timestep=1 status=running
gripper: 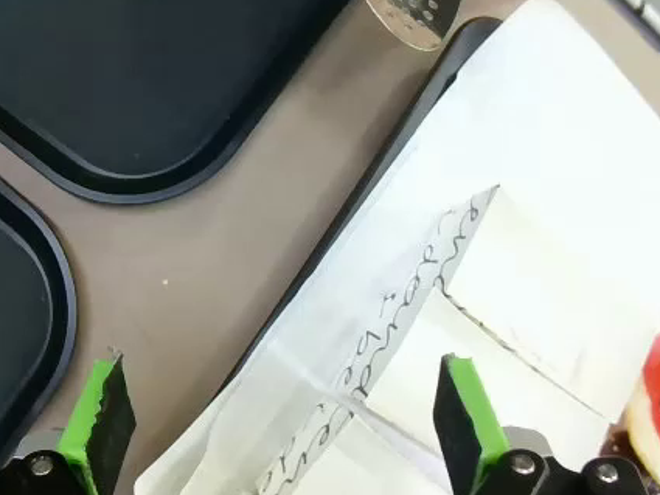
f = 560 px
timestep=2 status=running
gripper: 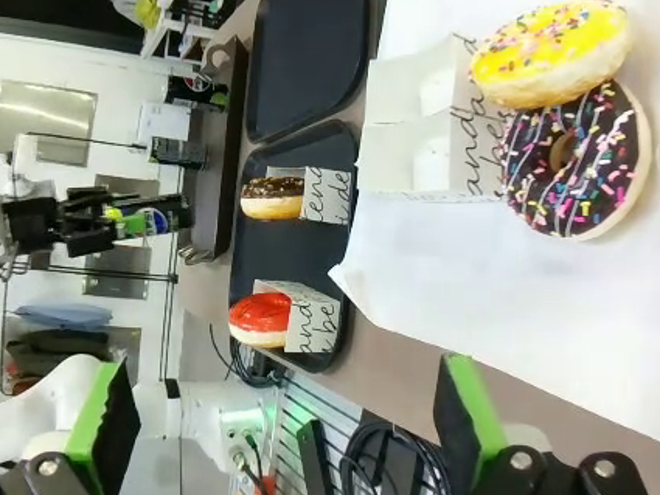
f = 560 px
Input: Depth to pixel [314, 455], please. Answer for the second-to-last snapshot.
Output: That's 20.5 centimetres.
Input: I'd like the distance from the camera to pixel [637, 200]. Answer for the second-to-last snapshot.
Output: Looks like 29.1 centimetres.
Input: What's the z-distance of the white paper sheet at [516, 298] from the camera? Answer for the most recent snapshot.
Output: I'd say 34.4 centimetres.
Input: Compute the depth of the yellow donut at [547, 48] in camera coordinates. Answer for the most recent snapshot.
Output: Maybe 26.2 centimetres.
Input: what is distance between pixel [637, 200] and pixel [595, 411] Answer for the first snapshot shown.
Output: Roughly 13.1 centimetres in a straight line.
